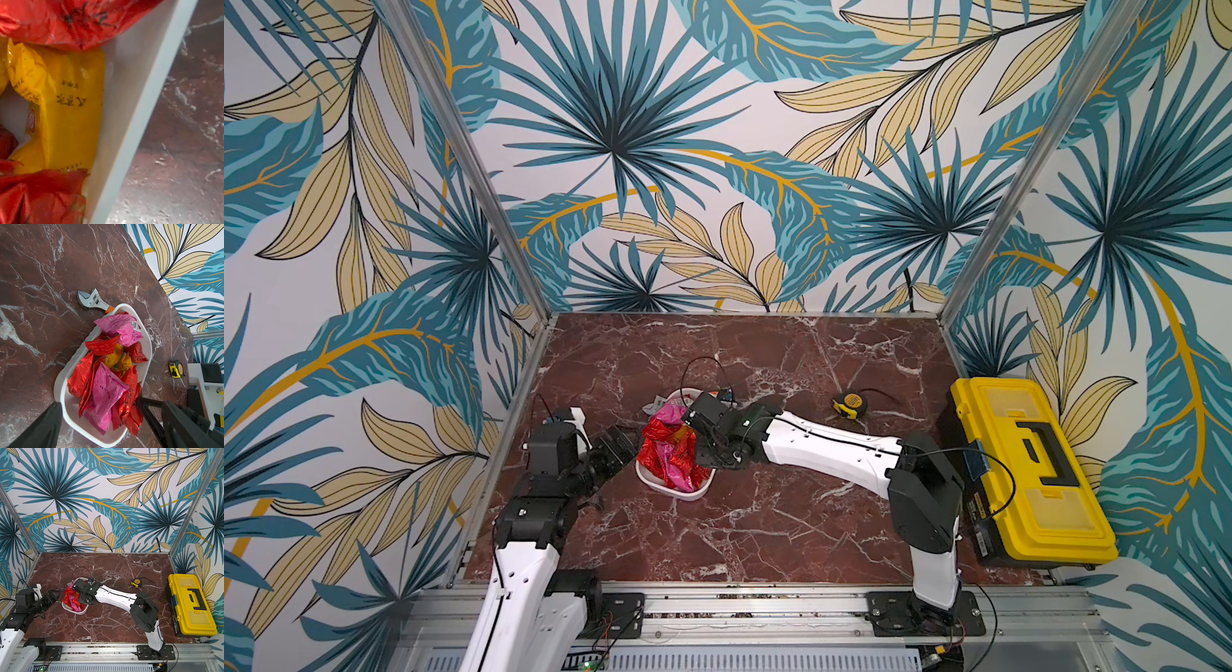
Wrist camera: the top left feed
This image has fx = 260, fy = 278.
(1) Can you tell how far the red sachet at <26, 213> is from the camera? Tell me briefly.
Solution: 3.4 inches, roughly.
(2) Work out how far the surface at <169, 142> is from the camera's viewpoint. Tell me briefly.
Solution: 6.7 inches, roughly.
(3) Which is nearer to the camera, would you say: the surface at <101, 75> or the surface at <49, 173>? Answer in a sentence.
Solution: The surface at <49, 173> sits closer.
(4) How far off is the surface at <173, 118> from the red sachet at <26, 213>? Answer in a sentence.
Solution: I'd say 4.3 inches.
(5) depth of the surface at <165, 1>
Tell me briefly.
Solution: 4.4 inches from the camera.
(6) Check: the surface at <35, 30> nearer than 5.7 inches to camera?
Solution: Yes.
